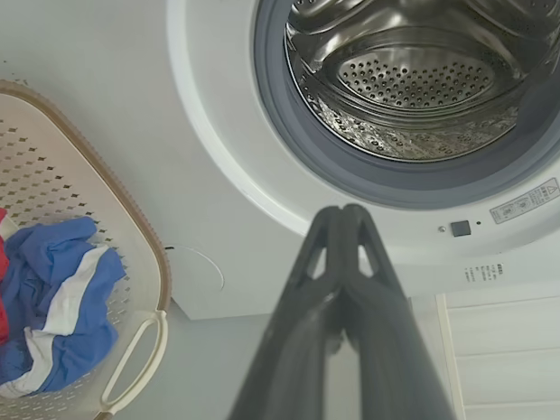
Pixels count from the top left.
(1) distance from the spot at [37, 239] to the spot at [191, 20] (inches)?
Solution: About 11 inches.
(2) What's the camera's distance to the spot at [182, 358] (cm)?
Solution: That's 77 centimeters.
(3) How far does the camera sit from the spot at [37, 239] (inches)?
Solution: Looks like 20 inches.
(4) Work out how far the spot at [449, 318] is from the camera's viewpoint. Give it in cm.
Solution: Its depth is about 194 centimeters.
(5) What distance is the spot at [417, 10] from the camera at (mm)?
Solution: Approximately 720 millimeters.
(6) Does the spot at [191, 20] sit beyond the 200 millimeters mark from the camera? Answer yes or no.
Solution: Yes.
